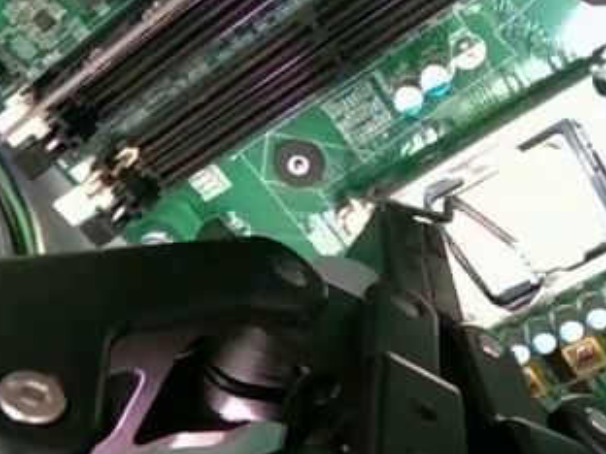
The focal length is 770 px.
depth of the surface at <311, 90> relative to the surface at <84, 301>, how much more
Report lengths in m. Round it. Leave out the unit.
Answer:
0.08
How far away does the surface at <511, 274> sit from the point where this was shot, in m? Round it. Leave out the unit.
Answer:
0.18
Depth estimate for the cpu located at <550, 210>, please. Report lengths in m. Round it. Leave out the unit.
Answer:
0.18
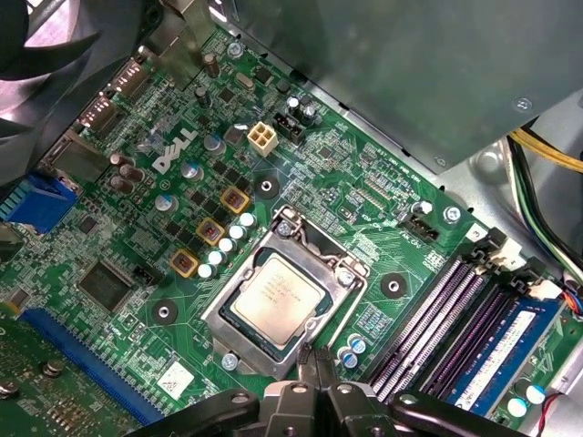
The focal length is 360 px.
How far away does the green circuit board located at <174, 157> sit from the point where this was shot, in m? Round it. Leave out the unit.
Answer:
0.18
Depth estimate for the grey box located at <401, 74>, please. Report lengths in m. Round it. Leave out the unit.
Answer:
0.13
